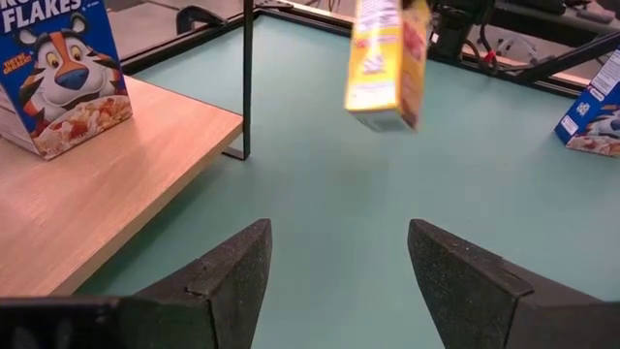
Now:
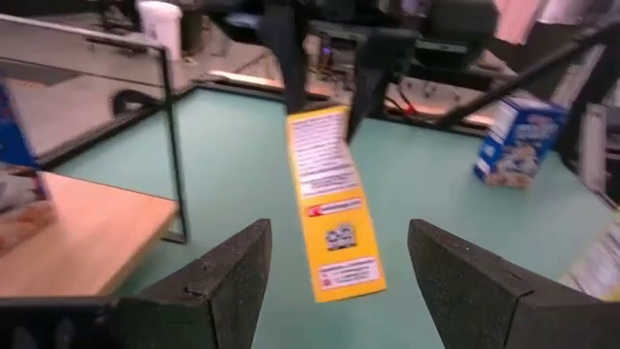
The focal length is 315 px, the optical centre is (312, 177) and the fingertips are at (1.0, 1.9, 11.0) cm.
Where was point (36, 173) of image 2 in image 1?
[116, 64]
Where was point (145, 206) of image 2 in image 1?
[211, 117]
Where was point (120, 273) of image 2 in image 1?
[184, 178]
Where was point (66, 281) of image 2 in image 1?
[139, 173]
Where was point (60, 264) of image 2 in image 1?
[133, 158]
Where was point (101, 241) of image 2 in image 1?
[170, 143]
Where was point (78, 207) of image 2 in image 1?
[150, 109]
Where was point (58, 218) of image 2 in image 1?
[132, 116]
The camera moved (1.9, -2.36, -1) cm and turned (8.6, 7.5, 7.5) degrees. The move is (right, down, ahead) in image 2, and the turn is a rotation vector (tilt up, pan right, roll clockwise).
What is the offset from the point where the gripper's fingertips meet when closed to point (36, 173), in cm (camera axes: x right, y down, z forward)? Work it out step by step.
Same point in image 1: (116, 64)
Lens distortion: small
Without the rotation = (116, 64) rotated by (-8.6, -7.5, -7.5) degrees = (51, 137)
Disparity in y = 137 − 173 = -36 px
Pixels from centre = 137 − 177 = -40 px
Depth = (focal length × move down − pixels from centre × move ahead) / disparity = (315 × (-2.36) − (-40) × (-1)) / (-36) = (-743.4 − 40) / (-36) = -783.4 / (-36) = 21.8 cm
Right of the camera ≈ -19.4 cm
Down from the camera ≈ -0.3 cm
From the fingertips = (right, down, depth) − fingertips = (-19.4, -0.3, 21.8) − (1.0, 1.9, 11.0) = (-20.4, -2.2, 10.8) cm
If I closed now, would that point be between the fingertips? no
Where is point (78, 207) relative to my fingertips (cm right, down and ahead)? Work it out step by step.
Same point in image 1: (150, 109)
Lens distortion: small
Without the rotation = (150, 109) rotated by (-8.6, -7.5, -7.5) degrees = (92, 179)
Disparity in y = 179 − 207 = -28 px
Pixels from centre = 179 − 177 = 2 px
Depth = (focal length × move down − pixels from centre × move ahead) / disparity = (315 × (-2.36) − 2 × (-1)) / (-28) = (-743.4 − (-2)) / (-28) = -741.4 / (-28) = 26.5 cm
Right of the camera ≈ -19.9 cm
Down from the camera ≈ 2.6 cm
From the fingertips = (right, down, depth) − fingertips = (-19.9, 2.6, 26.5) − (1.0, 1.9, 11.0) = (-20.9, 0.7, 15.5) cm
If I closed now, would that point be between the fingertips? no
